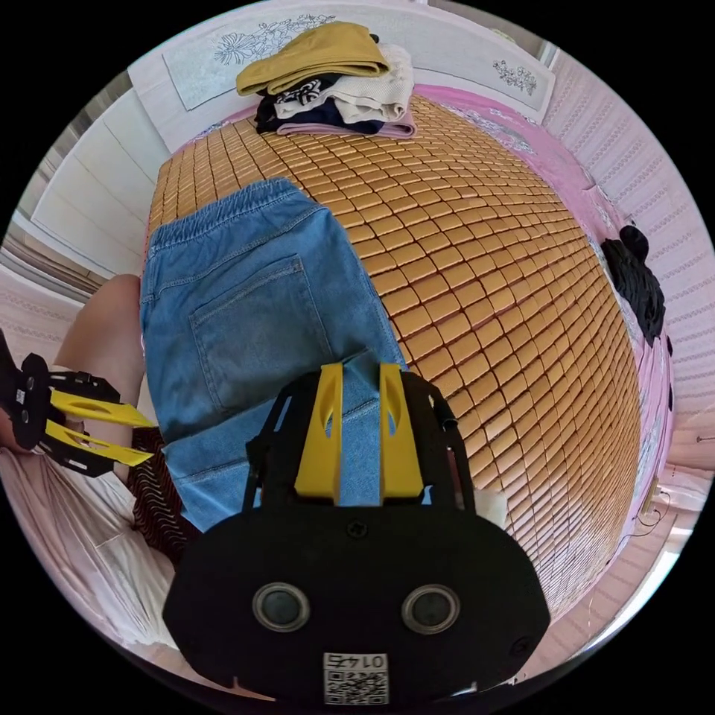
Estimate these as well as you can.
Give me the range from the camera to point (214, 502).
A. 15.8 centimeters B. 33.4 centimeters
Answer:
A.
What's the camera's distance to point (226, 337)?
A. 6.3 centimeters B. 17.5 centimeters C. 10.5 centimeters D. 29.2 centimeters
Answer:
B.
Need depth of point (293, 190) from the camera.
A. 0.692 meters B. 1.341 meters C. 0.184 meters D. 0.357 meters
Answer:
C.
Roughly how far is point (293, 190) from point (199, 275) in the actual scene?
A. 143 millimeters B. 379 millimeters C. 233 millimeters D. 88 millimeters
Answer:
A.
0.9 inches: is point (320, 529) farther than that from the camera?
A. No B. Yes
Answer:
B.
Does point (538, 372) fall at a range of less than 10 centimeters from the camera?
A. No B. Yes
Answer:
A.
